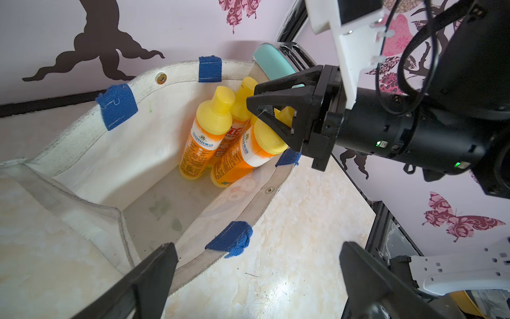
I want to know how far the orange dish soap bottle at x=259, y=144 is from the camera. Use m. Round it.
0.23
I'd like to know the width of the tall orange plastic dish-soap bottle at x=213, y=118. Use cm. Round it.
5
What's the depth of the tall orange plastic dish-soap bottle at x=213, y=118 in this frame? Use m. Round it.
0.26
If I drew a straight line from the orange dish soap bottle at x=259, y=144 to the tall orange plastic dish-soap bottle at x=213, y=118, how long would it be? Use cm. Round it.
8
